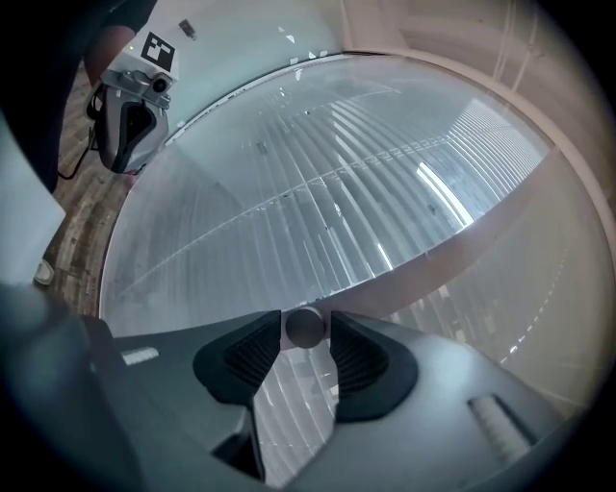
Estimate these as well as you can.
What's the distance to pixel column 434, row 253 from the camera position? 9.8 centimeters
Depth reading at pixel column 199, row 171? 33.0 centimeters
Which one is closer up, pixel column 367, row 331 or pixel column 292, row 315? pixel column 367, row 331
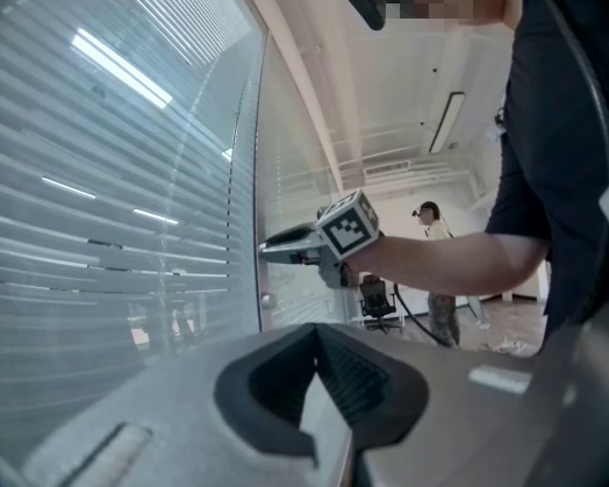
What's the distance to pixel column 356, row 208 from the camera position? 21.7 centimeters
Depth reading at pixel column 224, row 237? 27.7 centimeters
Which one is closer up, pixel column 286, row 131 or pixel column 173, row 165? pixel column 173, row 165
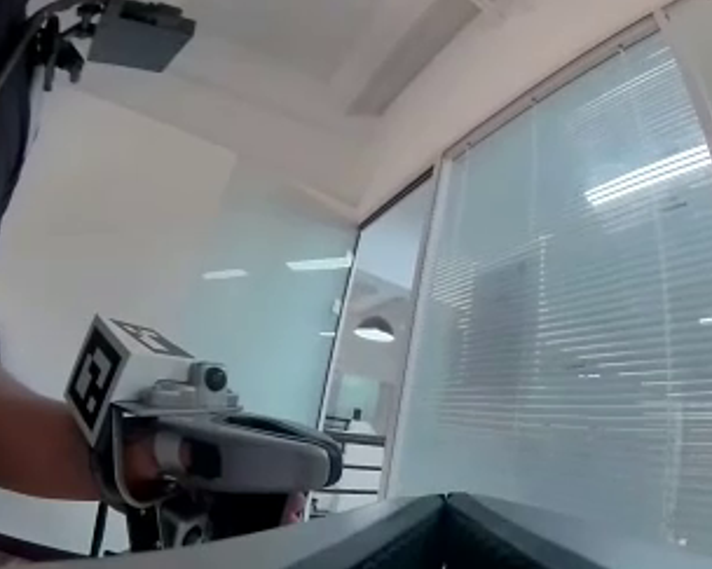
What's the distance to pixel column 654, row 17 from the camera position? 66.3 centimeters
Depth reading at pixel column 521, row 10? 134.1 centimeters
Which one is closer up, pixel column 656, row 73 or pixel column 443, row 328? pixel column 656, row 73
